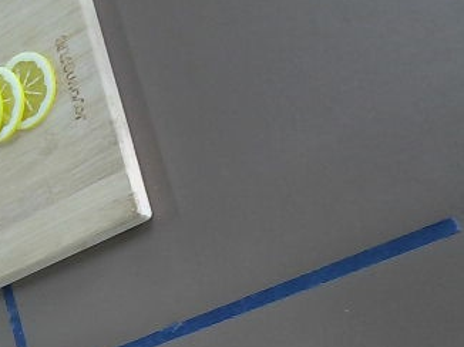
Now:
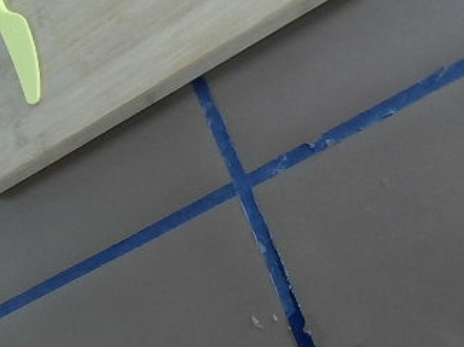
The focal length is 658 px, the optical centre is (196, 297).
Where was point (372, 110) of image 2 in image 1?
[126, 345]
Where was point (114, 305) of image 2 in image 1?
out of view
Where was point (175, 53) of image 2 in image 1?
out of view
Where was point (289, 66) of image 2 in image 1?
[71, 291]
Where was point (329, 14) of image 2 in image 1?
[102, 253]
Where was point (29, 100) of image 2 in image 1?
out of view
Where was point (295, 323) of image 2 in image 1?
out of view
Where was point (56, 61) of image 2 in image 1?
out of view
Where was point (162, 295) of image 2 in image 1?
out of view
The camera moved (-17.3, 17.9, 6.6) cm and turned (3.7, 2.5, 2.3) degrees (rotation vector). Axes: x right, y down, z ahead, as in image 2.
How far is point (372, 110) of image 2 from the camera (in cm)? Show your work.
Same point in image 1: (126, 345)
Lens distortion: small
With the camera's turn undone = (126, 345) rotated by (-3.7, -2.5, -2.3) degrees = (99, 392)
Parallax in y = 392 - 110 = 282 px
Pixels from centre = 392 - 297 = 95 px
Depth = (focal length · move down - pixels from centre · move ahead) / parallax = (658 · 17.9 - 95 · 6.6) / 282 = (11778.2 - 627) / 282 = 11151.2 / 282 = 39.5 cm
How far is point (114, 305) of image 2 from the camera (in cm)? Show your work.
Same point in image 1: out of view, so can't triangulate
Estimated depth ≈ 45.8 cm
